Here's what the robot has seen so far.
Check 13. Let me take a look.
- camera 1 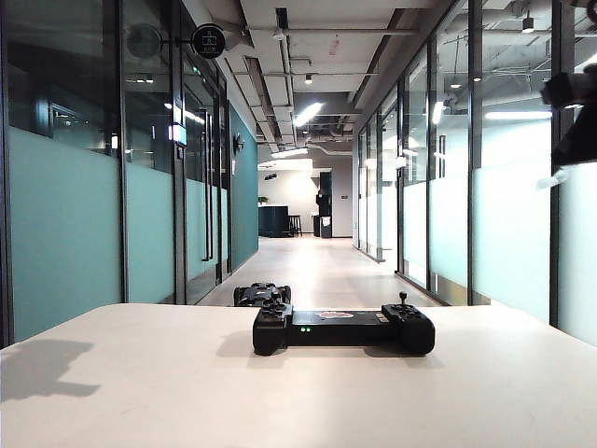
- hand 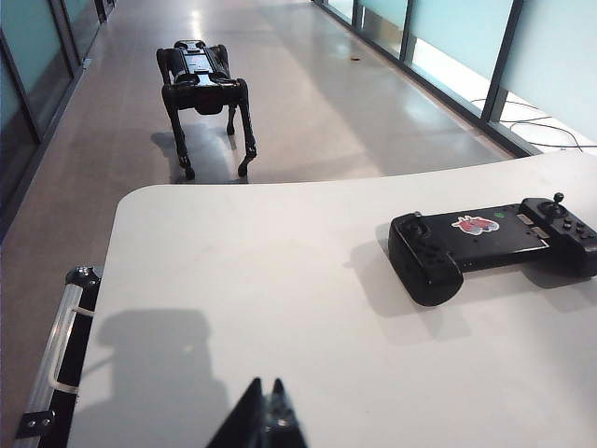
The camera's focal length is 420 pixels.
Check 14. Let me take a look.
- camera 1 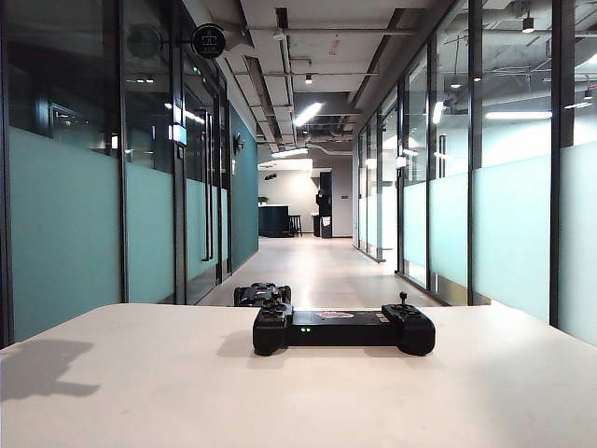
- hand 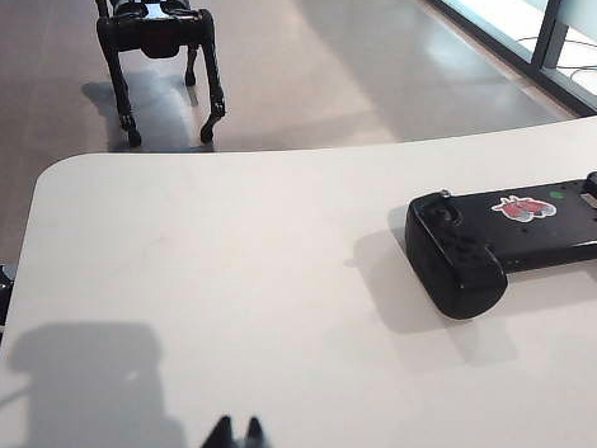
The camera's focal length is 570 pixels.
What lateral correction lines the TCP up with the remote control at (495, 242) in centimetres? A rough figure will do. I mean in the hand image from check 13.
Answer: right 21
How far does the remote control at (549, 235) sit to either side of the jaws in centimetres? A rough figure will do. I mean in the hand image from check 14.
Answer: right 20
